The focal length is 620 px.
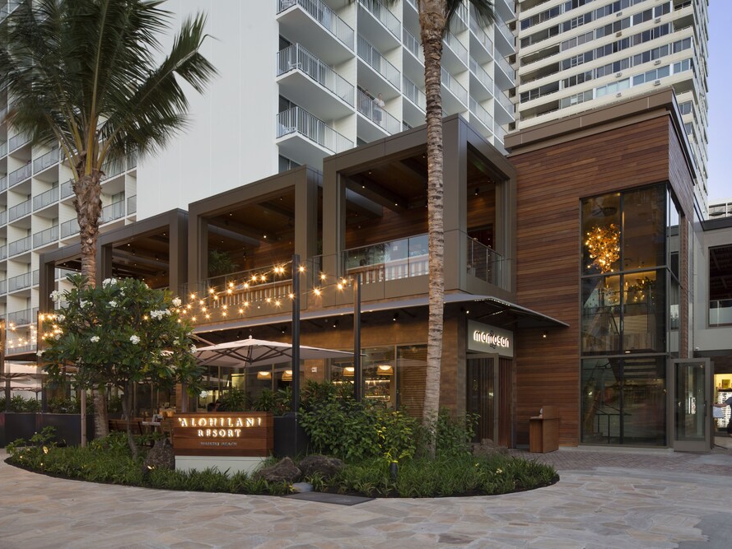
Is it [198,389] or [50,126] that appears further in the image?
[50,126]

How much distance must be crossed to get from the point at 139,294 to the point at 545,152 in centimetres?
1118

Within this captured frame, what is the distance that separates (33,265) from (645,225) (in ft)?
120

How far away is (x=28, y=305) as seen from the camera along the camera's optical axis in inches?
1548

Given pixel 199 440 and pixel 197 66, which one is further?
pixel 197 66

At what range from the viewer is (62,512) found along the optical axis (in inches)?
314

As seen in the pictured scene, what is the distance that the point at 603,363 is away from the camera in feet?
50.4

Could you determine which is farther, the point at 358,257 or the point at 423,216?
the point at 423,216

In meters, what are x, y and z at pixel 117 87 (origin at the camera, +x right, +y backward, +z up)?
(-5.45, -13.66, 4.10)

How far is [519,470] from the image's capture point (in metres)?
9.72

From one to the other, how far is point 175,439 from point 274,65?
1771cm

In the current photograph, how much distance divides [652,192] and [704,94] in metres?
46.0

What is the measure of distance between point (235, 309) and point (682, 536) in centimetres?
1470

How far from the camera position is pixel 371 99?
2886 cm

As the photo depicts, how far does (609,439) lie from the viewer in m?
15.1

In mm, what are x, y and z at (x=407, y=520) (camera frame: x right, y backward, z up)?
(493, -7222, -2884)

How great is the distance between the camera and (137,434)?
15.0 meters

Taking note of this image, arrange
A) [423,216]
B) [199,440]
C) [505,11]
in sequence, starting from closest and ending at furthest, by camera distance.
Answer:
[199,440]
[423,216]
[505,11]

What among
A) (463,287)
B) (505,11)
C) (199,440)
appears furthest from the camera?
(505,11)

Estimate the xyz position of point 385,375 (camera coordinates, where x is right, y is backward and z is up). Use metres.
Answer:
(0.49, -15.13, -2.48)

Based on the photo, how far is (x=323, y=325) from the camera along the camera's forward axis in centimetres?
1663

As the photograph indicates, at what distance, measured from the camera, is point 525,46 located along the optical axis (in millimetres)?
56196

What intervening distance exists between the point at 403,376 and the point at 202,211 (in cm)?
939
